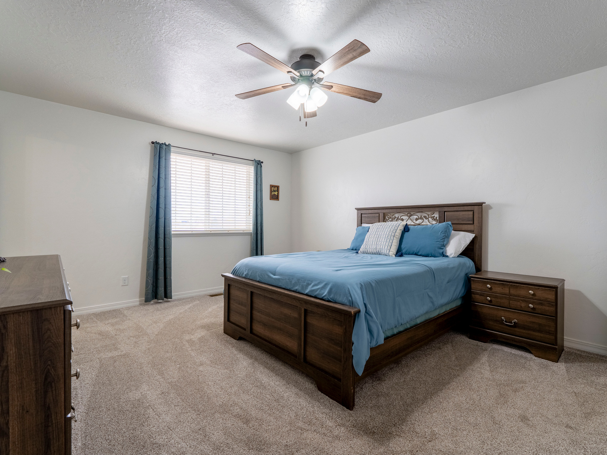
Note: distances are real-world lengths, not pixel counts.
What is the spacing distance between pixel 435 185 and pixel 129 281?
13.3ft

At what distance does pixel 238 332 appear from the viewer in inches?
107

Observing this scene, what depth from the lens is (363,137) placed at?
440cm

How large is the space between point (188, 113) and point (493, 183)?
3.54 metres

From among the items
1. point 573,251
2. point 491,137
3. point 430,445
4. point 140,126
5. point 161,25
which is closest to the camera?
point 430,445

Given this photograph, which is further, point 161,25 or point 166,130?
point 166,130

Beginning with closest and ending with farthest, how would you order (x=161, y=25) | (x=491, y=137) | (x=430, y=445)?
(x=430, y=445) < (x=161, y=25) < (x=491, y=137)

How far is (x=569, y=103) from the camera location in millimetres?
2648

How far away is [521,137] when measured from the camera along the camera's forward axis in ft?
9.60

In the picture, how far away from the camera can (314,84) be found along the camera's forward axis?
8.07 feet

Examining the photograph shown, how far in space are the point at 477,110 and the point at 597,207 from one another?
1.45 m

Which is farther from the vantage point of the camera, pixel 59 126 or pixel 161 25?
pixel 59 126

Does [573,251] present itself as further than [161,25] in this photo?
Yes

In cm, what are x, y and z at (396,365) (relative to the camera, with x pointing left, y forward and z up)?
(-72, 229, -106)

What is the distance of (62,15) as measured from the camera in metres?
1.97

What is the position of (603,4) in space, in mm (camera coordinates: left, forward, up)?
(-1814, 1787, 1349)

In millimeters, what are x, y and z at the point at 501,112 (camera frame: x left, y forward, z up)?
(-2043, 3056, 1185)

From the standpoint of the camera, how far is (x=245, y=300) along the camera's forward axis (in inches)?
105

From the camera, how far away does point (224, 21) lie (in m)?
2.00

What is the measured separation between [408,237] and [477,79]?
1.62 meters

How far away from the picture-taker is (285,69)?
218cm

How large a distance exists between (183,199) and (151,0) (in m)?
2.84

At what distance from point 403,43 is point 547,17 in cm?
88
